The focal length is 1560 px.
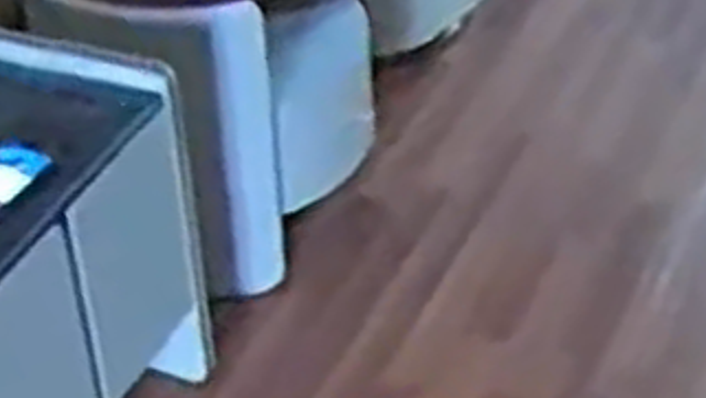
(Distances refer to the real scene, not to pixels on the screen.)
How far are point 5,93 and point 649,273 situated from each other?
0.916m

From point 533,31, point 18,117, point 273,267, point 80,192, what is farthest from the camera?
point 533,31

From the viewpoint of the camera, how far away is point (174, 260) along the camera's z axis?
6.126 feet

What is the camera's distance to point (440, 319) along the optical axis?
2.136 meters

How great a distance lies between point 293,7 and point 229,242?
35.6 cm

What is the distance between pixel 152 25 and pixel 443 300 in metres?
0.549

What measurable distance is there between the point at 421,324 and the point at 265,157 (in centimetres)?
31.3

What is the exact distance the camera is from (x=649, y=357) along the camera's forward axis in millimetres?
2075

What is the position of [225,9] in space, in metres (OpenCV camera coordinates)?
(-0.156, -0.231, 1.910)

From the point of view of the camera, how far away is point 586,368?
2051mm

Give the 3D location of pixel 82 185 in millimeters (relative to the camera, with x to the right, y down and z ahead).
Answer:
(-281, -14, 1613)

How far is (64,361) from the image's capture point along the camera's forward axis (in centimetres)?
168.0

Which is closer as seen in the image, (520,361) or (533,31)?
(520,361)

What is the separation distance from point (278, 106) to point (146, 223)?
369 mm

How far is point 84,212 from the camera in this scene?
165.4cm

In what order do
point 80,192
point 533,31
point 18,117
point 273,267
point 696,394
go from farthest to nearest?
point 533,31 → point 273,267 → point 696,394 → point 18,117 → point 80,192

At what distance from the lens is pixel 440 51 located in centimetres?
262.5

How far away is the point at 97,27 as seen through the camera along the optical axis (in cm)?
203.2

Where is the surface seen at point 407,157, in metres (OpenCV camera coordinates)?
(0.084, -0.064, 2.418)

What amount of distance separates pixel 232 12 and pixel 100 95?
20.2 cm

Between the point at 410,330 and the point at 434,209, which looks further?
the point at 434,209

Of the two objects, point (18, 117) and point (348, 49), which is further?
point (348, 49)

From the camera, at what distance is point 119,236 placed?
1.751 m
